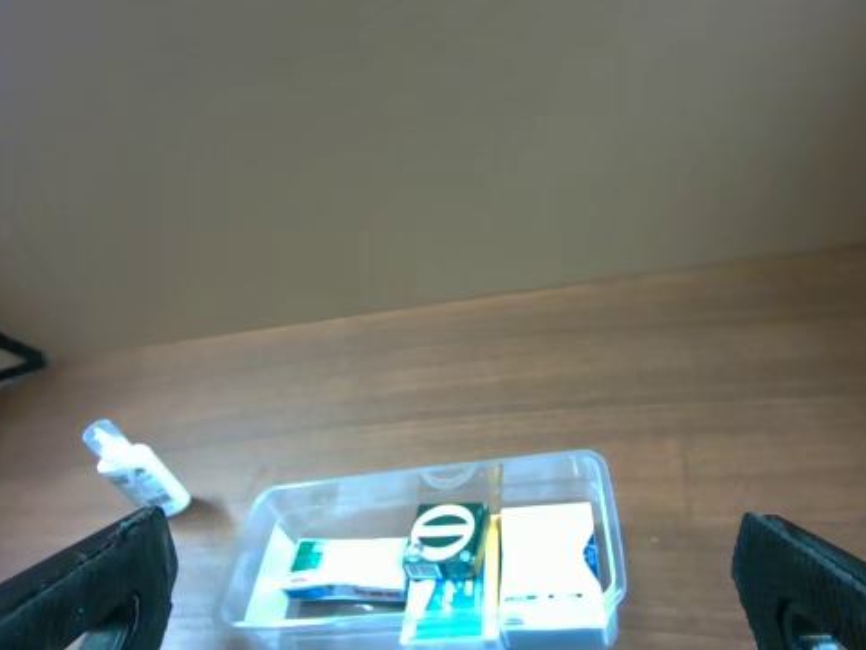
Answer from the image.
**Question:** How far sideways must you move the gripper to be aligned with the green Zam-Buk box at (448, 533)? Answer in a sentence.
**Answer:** To be in line with the green Zam-Buk box at (448, 533), the fingertips should slide 2.0 centimeters left.

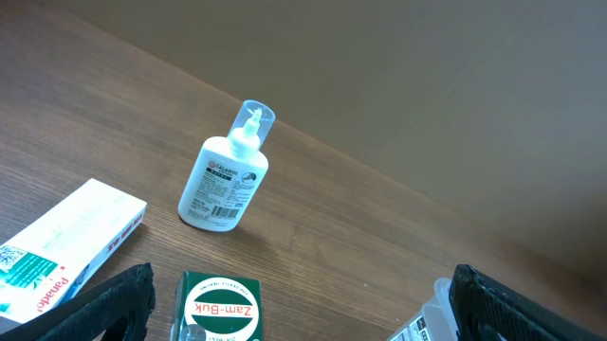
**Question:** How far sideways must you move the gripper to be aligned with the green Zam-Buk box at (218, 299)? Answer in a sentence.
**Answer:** To be in line with the green Zam-Buk box at (218, 299), the fingertips should slide 6.6 centimeters left.

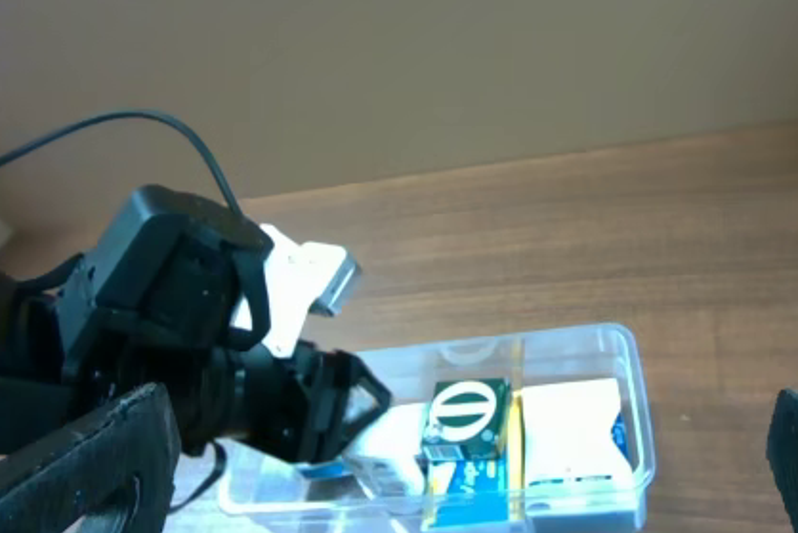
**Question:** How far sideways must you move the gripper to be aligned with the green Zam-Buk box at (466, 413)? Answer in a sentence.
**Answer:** To be in line with the green Zam-Buk box at (466, 413), the fingertips should slide 2.0 centimeters left.

